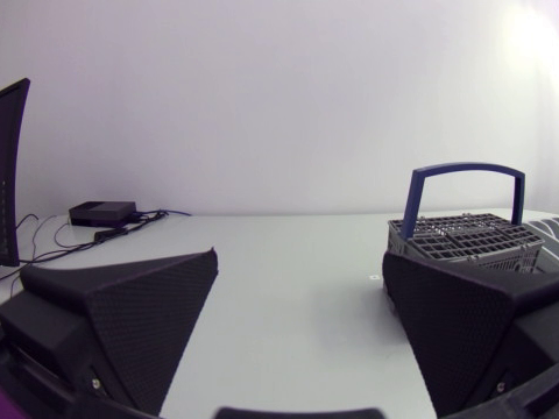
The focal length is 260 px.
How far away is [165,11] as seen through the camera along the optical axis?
645 mm

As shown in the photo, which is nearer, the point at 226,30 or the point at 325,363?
the point at 325,363

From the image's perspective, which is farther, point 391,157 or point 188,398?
point 391,157

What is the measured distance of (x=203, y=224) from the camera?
751 millimetres

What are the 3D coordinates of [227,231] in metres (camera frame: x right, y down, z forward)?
(-0.138, 0.058, 0.694)

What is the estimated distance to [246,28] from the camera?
0.663 m

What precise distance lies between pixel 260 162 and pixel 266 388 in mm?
646

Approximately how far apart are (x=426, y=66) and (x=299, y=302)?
0.790 m

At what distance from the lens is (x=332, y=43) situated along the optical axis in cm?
66.5

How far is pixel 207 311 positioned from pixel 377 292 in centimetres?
26.8

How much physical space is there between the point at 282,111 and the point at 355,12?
1.333ft

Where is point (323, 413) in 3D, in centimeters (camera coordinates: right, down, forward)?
(3.7, 19.9, 19.7)

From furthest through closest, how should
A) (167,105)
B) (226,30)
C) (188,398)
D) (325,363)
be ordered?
(167,105)
(226,30)
(325,363)
(188,398)

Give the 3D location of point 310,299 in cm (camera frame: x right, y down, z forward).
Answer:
(4.6, 14.2, 39.4)

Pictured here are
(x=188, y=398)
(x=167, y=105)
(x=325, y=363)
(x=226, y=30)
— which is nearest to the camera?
(x=188, y=398)

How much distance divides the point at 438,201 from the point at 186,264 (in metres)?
0.914

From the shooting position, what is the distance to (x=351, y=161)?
0.771 m

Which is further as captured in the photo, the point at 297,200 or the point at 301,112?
the point at 297,200

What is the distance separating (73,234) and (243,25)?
2.739 feet

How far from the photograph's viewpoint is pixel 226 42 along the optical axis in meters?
0.680

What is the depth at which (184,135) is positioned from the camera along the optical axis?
0.774m

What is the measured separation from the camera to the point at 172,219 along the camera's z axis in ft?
2.624

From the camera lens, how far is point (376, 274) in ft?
1.478
